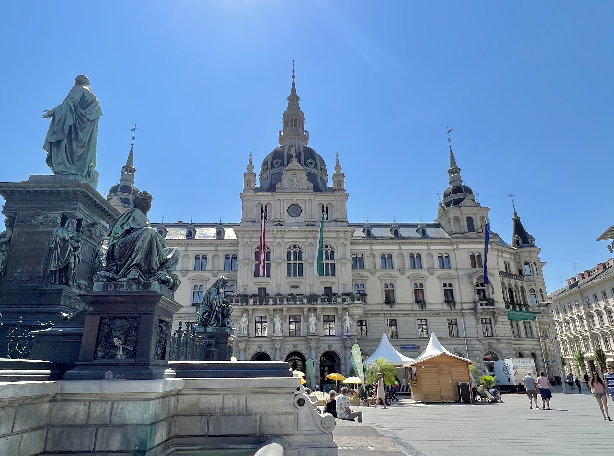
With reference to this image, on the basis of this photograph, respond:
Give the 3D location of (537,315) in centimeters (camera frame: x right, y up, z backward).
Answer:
(2941, -1120, -4793)

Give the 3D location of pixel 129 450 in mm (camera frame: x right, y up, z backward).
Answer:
(-1933, -2423, -4017)

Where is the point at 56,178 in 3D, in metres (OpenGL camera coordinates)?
(-5.38, 1.06, -7.98)

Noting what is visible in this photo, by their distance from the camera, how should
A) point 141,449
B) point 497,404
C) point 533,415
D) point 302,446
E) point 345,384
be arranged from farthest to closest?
point 345,384
point 497,404
point 533,415
point 302,446
point 141,449

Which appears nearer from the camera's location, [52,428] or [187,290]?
[52,428]

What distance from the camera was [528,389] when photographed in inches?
691

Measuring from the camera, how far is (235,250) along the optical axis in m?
43.0

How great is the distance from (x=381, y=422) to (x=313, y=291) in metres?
26.4

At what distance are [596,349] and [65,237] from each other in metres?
61.8

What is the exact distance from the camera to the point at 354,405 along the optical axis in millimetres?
22739

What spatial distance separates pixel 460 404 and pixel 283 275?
2171cm

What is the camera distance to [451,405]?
20.3 m

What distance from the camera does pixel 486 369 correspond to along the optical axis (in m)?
39.0

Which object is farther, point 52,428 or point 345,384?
point 345,384

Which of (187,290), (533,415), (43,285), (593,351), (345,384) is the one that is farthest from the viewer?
(593,351)

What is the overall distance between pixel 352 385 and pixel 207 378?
2855 centimetres

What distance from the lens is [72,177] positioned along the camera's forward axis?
8.06m

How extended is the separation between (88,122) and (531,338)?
48.4 metres

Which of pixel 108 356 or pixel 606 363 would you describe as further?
pixel 606 363

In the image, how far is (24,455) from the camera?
12.1 feet

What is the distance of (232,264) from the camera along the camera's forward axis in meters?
42.6

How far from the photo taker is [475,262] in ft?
143

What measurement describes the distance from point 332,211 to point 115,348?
38230mm
